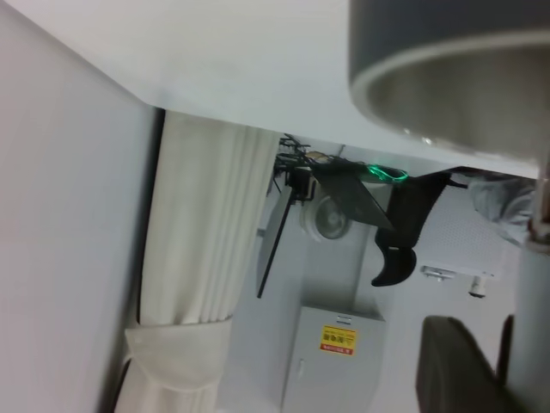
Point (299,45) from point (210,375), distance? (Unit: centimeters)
They're about 67.9 centimeters apart.
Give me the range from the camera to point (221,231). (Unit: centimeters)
82.2 centimeters or so.
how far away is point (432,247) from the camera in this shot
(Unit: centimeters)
Estimated at 356.6 centimeters.
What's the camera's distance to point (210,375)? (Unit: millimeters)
893 millimeters.
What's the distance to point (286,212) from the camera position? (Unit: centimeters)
It's roughly 188.2 centimeters from the lens.
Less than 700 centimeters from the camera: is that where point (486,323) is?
Yes
